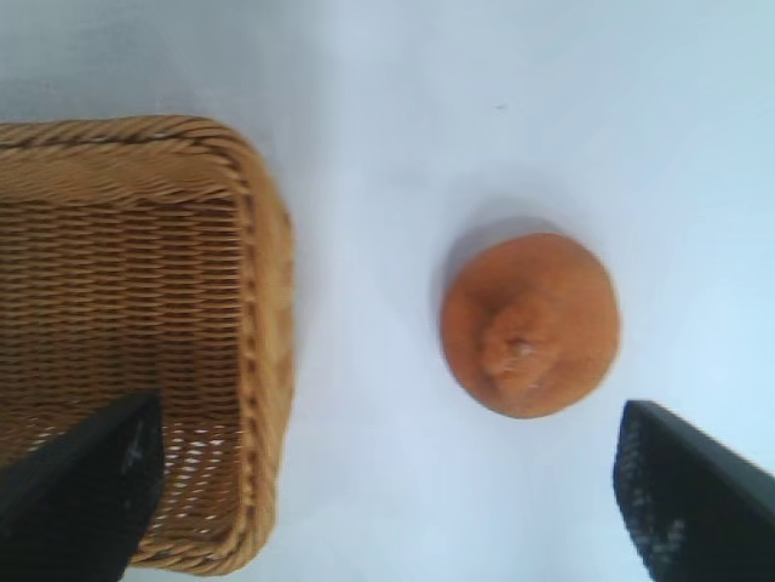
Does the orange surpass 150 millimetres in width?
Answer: nope
